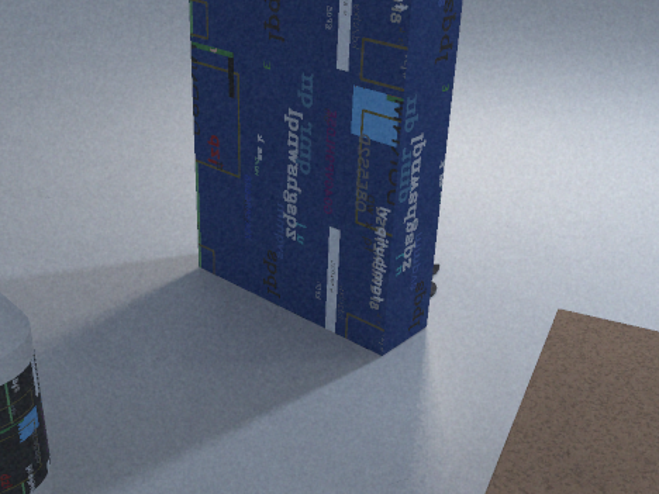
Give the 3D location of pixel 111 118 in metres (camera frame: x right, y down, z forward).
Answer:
(-0.250, -0.147, 1.000)

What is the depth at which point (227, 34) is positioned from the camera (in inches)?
22.80

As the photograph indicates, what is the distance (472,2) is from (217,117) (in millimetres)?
1195

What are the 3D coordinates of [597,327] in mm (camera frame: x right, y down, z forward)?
(137, 41, 447)

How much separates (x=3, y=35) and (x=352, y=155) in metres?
0.978

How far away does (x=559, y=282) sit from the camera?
2.253 ft

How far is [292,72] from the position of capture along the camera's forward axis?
21.73 inches

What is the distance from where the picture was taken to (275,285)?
0.630 m

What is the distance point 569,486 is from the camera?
0.338 metres

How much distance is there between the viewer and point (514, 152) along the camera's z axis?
948 millimetres

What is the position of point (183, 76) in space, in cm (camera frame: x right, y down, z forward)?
(-19.5, -22.7, 116.5)

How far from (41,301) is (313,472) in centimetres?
26.6

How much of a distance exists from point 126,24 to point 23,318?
110.2 cm

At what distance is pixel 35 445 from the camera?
427 mm

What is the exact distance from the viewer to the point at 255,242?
62.9 cm

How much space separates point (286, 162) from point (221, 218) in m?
0.090

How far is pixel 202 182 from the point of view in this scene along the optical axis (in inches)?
25.48
